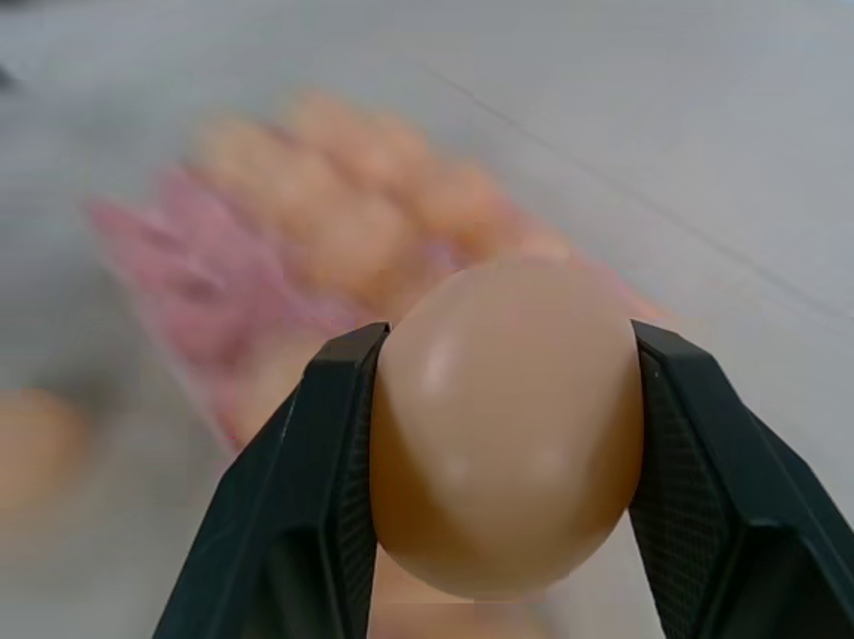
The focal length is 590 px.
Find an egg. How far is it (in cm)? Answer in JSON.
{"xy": [508, 404], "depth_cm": 7.2}
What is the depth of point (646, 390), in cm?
7.9
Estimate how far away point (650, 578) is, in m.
0.077
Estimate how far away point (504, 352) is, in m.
0.075
